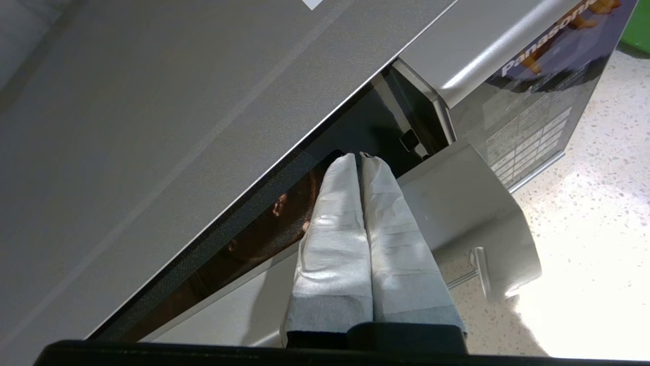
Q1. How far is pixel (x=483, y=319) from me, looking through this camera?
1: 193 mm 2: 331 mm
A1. 2

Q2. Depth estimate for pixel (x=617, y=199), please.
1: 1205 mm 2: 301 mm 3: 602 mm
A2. 2

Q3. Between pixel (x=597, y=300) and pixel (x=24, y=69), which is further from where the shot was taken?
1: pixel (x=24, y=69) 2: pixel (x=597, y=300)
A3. 1

